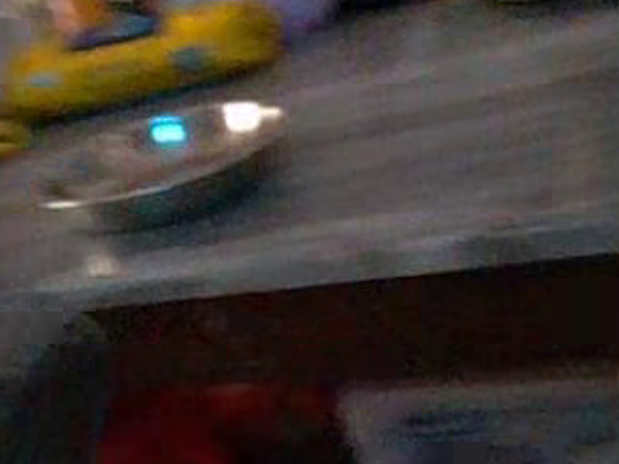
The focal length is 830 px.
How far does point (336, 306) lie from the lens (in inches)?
15.14

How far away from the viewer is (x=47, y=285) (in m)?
0.435

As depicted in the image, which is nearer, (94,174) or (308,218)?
(308,218)

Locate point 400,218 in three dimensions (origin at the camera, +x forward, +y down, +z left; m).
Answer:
(0.402, -0.006, -0.043)

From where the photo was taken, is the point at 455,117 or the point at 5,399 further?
the point at 455,117

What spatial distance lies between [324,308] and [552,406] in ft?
2.018

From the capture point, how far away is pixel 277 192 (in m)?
0.476

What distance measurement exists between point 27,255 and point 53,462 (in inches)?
16.89

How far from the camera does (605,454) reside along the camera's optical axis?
83.7 cm

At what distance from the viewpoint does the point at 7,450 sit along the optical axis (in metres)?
0.069

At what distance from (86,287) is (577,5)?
47.8 cm

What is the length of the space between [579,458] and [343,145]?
1.651 feet

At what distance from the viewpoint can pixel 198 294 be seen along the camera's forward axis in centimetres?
39.9

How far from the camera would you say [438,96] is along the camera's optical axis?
56.4 centimetres

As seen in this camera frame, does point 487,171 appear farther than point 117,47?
No

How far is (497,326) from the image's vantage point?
0.375 m

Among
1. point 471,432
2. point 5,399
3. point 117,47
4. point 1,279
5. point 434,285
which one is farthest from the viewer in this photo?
point 471,432

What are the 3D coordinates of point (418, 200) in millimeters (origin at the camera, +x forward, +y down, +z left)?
(416, -15, -54)

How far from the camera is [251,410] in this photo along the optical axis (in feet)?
3.393

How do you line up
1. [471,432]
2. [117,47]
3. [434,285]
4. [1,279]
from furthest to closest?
[471,432] → [117,47] → [1,279] → [434,285]

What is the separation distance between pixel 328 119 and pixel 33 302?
242 mm

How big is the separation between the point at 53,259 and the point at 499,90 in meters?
0.297

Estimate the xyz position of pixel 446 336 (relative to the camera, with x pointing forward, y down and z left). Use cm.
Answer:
(38.4, 4.9, -6.4)
